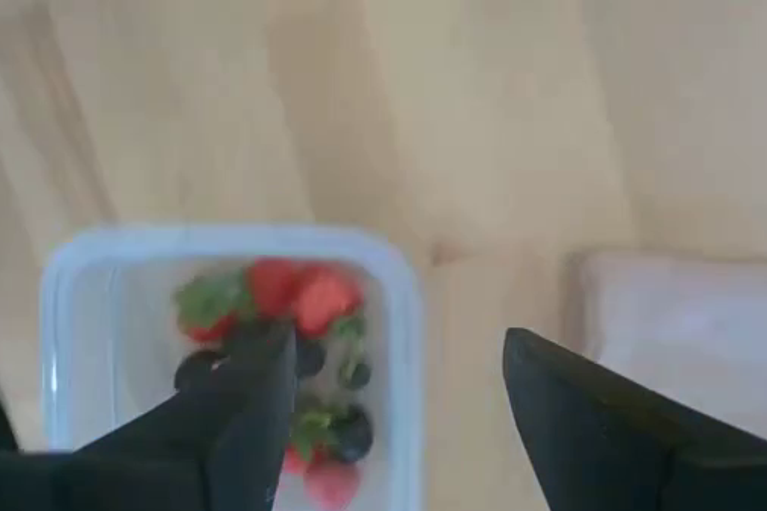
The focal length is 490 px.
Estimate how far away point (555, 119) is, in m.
0.221
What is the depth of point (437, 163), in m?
0.226
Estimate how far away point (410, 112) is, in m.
0.224
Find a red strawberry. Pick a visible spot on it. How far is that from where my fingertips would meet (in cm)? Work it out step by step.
Where the fingertips would meet: pixel (410, 355), depth: about 10.9 cm
Red strawberry: pixel (328, 297), depth: about 21.3 cm
Ahead = object depth - fingertip depth = 21.3 - 10.9 = 10.4 cm
Right of the fingertips: about -2.6 cm
Down from the fingertips: about -0.7 cm
Total distance = sqrt(ahead^2 + right^2 + down^2) = sqrt(10.4^2 + (-2.6)^2 + (-0.7)^2) = 10.7 cm
